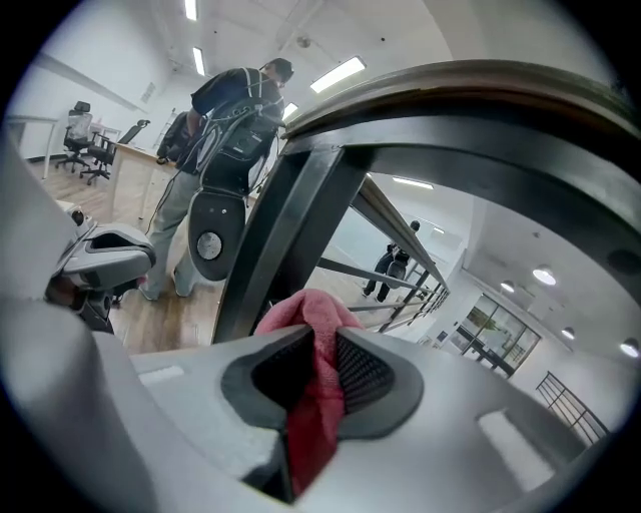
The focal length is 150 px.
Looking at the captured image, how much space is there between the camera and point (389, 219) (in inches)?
15.85

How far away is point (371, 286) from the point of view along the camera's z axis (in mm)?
2732

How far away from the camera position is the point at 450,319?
4594 millimetres

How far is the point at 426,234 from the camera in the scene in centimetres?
378.0
